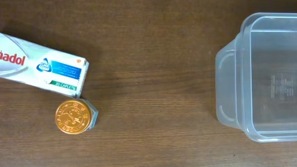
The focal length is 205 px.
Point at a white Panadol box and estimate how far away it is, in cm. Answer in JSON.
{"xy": [29, 60], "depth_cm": 24.1}
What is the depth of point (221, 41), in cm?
30.6
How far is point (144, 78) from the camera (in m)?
0.29
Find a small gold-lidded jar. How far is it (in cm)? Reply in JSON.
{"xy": [75, 116], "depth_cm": 22.5}
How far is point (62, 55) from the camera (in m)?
0.24
